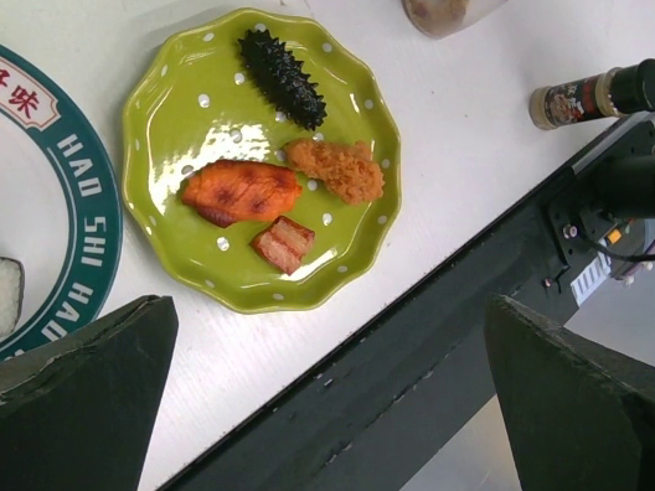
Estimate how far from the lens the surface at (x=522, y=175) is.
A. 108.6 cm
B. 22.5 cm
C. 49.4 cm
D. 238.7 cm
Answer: C.
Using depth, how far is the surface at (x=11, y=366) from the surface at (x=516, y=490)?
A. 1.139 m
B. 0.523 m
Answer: B.
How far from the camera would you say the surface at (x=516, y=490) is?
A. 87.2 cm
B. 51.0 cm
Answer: B.
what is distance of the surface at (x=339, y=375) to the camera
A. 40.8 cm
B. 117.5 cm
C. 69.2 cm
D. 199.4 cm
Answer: A.
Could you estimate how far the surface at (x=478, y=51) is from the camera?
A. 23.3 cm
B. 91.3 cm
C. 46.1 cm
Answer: C.
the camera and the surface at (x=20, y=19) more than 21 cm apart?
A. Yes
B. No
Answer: A.
